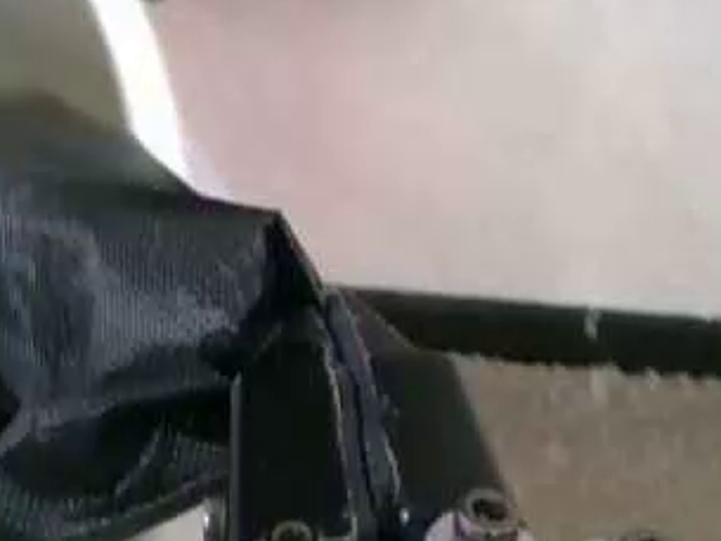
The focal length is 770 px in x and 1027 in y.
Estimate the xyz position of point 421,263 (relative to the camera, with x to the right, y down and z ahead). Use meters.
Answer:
(0.046, -0.003, 0.626)

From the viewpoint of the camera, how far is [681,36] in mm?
465

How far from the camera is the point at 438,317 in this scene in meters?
0.660

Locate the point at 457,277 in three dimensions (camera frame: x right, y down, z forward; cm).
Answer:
(7.4, 0.5, 62.9)

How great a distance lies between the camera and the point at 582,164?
53.4 centimetres

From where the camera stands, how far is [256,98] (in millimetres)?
547

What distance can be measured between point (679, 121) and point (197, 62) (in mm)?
310

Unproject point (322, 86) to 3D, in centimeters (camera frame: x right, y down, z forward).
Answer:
(-2.8, -9.3, 53.1)

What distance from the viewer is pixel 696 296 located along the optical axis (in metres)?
0.592

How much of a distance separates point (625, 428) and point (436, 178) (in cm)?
21.7

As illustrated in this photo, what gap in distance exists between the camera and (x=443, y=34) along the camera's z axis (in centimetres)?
49.0

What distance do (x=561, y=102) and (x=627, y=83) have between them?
0.124 ft

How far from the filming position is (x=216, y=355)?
4.86 inches

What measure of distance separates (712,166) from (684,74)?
61mm

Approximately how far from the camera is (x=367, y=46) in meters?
0.505

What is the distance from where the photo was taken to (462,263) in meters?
0.617

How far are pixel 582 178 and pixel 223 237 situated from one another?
1.470 ft
